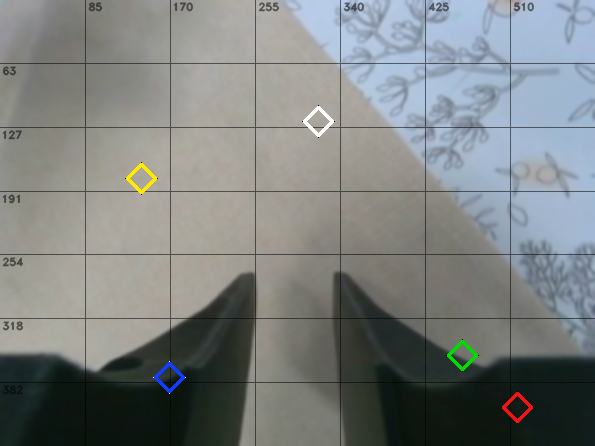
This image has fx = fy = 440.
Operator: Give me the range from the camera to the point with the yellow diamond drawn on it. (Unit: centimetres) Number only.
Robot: 23.9
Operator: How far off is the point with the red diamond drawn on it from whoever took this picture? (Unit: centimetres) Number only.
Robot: 3.1
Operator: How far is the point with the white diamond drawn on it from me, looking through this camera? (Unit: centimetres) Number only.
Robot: 20.1
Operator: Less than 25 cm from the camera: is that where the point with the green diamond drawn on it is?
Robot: yes
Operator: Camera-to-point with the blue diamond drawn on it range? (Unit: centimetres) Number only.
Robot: 6.2
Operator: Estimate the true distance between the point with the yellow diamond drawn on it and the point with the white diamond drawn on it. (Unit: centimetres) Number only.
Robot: 10.5
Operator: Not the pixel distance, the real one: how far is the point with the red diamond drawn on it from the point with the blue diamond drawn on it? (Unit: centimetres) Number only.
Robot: 4.6
